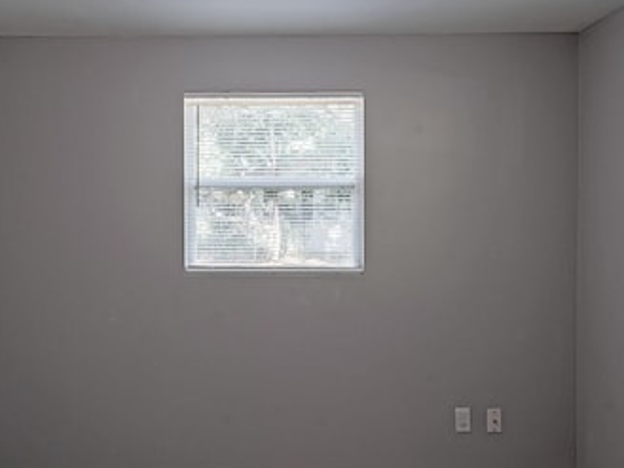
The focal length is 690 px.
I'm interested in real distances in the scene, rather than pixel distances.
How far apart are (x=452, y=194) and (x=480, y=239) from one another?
28 cm

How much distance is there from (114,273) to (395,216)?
1519mm

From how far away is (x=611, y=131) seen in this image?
337cm

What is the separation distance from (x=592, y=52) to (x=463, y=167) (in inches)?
33.2

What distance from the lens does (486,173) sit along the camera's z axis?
12.1ft

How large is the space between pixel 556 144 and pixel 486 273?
2.53 ft

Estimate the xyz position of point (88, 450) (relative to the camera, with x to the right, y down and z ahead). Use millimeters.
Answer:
(-1195, 1153, 3598)

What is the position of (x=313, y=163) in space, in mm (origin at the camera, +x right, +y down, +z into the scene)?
(7, -376, 3705)

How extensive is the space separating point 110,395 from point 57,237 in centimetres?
88

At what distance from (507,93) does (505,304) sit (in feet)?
3.64

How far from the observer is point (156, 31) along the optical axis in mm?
3496

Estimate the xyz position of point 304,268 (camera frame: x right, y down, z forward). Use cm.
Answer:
(-4, 18, 368)

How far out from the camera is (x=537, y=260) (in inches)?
146

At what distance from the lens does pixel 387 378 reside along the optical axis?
367 centimetres

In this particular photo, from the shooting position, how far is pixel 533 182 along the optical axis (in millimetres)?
3703

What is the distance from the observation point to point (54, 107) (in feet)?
11.7

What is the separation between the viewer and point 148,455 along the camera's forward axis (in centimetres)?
362

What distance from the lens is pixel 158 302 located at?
3.62 meters
